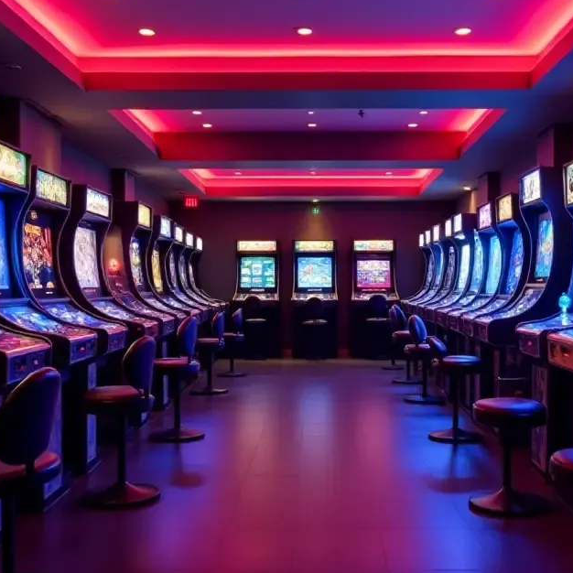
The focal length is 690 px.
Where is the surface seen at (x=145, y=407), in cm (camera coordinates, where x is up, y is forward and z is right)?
(-68, 397, -78)

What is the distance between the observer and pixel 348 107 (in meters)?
5.81

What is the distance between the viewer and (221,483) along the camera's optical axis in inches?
167

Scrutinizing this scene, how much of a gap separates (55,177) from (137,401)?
1.89 metres

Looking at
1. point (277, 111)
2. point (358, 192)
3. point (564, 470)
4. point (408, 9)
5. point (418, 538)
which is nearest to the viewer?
point (564, 470)

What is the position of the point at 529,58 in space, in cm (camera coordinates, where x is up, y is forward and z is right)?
(171, 509, 182)

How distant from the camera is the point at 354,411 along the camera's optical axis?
6.65 m

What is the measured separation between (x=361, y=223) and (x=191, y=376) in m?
7.26

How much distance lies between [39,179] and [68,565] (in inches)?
99.5

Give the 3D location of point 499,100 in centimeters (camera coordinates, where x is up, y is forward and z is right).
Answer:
(148, 539, 169)

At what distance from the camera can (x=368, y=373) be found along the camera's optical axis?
9576 mm

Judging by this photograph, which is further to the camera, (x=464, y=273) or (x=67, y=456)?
(x=464, y=273)

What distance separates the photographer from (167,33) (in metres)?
5.03

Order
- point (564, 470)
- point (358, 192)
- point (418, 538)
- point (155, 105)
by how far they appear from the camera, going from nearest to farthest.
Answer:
point (564, 470) → point (418, 538) → point (155, 105) → point (358, 192)

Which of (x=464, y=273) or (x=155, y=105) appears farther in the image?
(x=464, y=273)

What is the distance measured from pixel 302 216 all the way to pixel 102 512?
8926 millimetres

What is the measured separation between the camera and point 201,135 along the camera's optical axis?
8222 millimetres

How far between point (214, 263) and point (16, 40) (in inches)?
322

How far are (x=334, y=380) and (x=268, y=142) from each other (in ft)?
10.2

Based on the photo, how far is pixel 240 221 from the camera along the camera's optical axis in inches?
487

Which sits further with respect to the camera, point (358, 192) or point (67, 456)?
point (358, 192)

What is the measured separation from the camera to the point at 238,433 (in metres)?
5.70

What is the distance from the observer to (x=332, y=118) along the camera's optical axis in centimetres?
746
